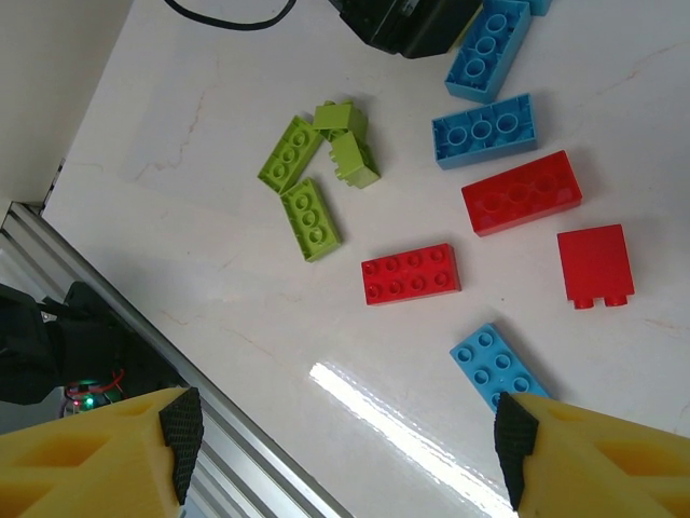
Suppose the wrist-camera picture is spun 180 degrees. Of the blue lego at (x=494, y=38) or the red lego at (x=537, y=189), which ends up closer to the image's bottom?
The blue lego.

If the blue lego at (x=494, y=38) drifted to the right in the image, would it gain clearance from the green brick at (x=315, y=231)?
Yes.

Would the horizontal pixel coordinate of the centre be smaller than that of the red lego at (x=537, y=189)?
Yes.

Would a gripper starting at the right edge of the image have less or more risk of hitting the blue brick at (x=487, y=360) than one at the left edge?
More.

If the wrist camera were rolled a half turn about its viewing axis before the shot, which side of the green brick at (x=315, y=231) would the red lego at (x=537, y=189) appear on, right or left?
Left.

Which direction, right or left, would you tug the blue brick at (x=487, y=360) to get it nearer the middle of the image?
Left.

